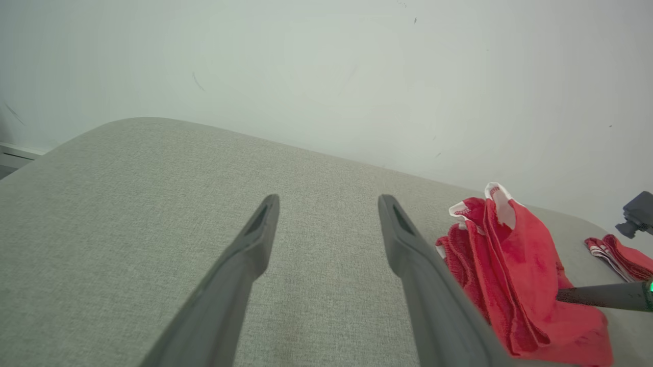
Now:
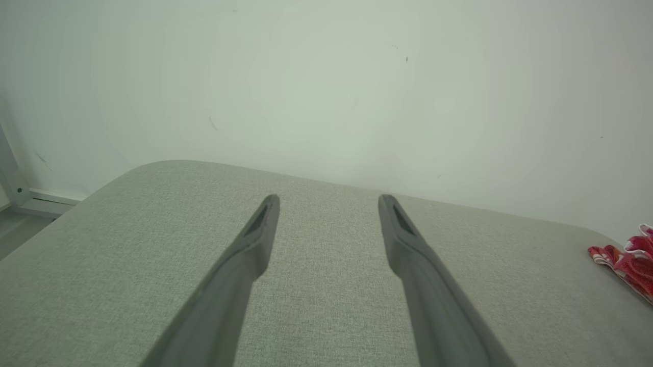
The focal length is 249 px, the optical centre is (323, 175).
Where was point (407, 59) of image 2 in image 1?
[416, 20]
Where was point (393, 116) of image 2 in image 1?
[395, 85]
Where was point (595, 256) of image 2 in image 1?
[592, 247]
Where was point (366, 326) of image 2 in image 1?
[347, 310]
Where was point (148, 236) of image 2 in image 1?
[107, 197]
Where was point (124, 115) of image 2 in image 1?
[100, 66]
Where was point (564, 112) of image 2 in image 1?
[578, 95]
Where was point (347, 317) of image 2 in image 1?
[326, 299]
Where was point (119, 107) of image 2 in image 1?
[93, 56]
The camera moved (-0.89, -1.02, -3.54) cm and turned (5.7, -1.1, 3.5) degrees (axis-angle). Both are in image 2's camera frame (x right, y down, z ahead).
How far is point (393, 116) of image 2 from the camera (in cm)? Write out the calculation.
Match in image 1: (395, 85)
Lens distortion: small
Without the rotation = (395, 85) rotated by (-5.7, 1.1, -3.5) degrees = (393, 107)
Parallax in y = 107 - 116 = -9 px, too small to triangulate
Estimated depth ≈ 55.2 cm
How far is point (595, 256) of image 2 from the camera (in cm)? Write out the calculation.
Match in image 1: (592, 247)
Lens distortion: too large to triangulate
Estimated depth ≈ 39.9 cm
